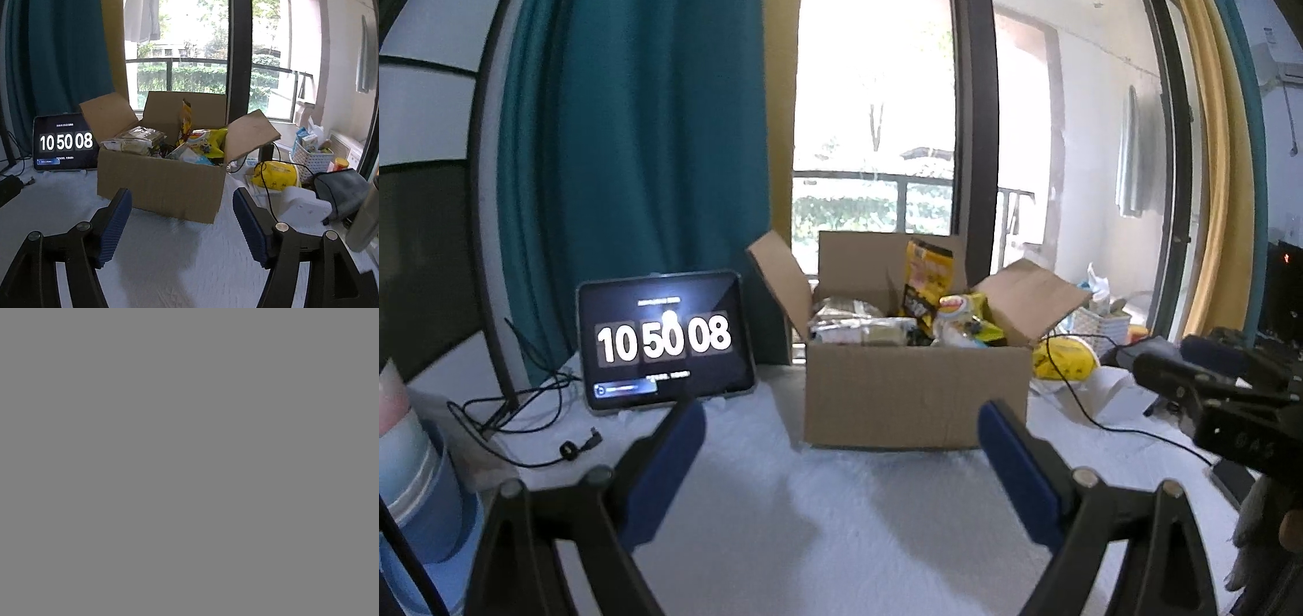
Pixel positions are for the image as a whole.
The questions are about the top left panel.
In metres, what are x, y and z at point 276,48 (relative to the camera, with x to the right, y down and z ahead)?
(1.028, -1.186, 1.689)

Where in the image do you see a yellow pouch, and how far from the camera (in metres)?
(276, 174), 0.425 metres

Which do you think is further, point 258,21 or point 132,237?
point 258,21

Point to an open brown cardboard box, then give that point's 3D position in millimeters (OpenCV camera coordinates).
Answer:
(161,182), at (-55, 55, 354)

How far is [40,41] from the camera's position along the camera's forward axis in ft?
1.149

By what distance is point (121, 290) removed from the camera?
0.215 meters

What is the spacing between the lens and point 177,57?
5.812 ft

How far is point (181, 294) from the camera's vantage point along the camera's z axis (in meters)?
0.223

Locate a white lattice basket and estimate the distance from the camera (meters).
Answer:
[311,156], 0.411 meters

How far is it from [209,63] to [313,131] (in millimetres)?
1632

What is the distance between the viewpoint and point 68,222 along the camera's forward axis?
320mm

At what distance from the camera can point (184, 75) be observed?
186.8 cm

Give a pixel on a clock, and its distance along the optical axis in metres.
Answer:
(64,144), 0.472 metres

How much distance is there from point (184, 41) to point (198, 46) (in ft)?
0.522

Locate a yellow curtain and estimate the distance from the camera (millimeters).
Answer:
(113, 35), 399 millimeters

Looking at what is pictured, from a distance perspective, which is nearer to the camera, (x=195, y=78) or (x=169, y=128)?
(x=169, y=128)

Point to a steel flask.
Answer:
[375, 212]

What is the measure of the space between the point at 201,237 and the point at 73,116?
49.8 cm

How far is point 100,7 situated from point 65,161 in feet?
1.516

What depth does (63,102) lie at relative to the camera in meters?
0.474

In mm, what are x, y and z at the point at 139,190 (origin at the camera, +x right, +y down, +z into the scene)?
(-104, 77, 366)

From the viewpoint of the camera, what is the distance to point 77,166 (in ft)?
1.590
